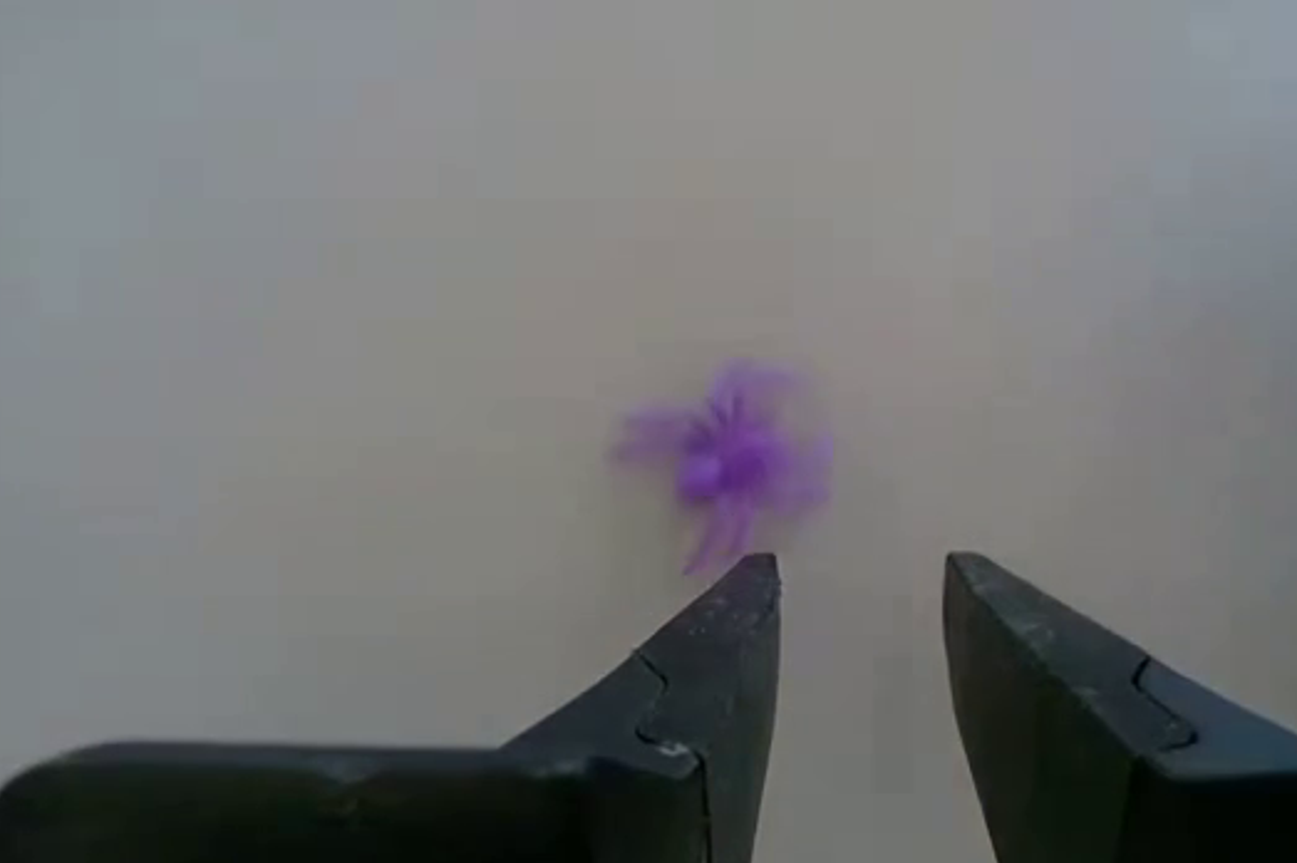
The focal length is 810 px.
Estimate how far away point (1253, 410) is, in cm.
13.7
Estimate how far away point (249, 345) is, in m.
0.124
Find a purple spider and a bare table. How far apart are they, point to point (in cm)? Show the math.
Purple spider: pixel (722, 457), depth ≈ 12.9 cm
Bare table: pixel (261, 274), depth ≈ 12.5 cm
Difference in the image plane ≈ 7.8 cm
Depth difference = 12.9 - 12.5 = 0.4 cm
Distance = √(difference in the image plane² + depth difference²) = √(7.8² + 0.4²) = 7.8 cm
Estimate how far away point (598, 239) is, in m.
0.130
